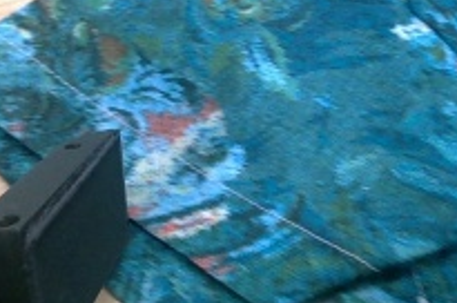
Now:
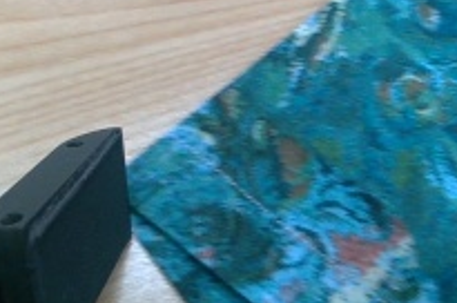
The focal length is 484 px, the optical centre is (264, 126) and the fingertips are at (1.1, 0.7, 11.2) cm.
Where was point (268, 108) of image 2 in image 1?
[90, 10]
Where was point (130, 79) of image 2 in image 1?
out of view
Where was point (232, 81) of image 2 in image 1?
out of view
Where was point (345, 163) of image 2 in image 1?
[164, 55]
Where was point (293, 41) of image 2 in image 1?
out of view
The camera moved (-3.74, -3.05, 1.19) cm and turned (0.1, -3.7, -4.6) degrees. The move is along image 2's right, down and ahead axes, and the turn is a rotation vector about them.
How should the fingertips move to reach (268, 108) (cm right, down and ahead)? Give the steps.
In image 1: (90, 10)
Lens distortion: small
Corrected for the turn = (90, 10) rotated by (-0.1, 3.7, 4.6) degrees = (134, 1)
Shift in x = 134 - 268 = -134 px
Pixels from centre = 134 - 264 = -130 px
Depth = (focal length × move right - pixels from centre × move ahead) / shift = (484 × (-3.74) - (-130) × 1.19) / (-134) = (-1810.16 - (-154.7)) / (-134) = -1655.46 / (-134) = 12.4 cm
Right of the camera = (x - centre x) × depth / focal length = (268 - 264) × 12.4 / 484 = 0.1 cm
Down from the camera = (y - centre y) × depth / focal length = (108 - 126) × 12.4 / 484 = -0.5 cm
From the fingertips = (right, down, depth) - fingertips = (0.1, -0.5, 12.4) - (1.1, 0.7, 11.2) = (-1.0, -1.2, 1.2) cm
Between the fingers? maybe
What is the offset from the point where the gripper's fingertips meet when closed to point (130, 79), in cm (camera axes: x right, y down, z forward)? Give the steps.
In image 1: out of view, so can't triangulate
Depth by eye ≈ 12.0 cm
Right of the camera = (x - centre x) × depth / focal length = (130 - 264) × 12.0 / 484 = -3.3 cm
Down from the camera = (y - centre y) × depth / focal length = (79 - 126) × 12.0 / 484 = -1.2 cm
From the fingertips = (right, down, depth) - fingertips = (-3.3, -1.2, 12.0) - (1.1, 0.7, 11.2) = (-4.4, -1.9, 0.8) cm
Between the fingers? maybe
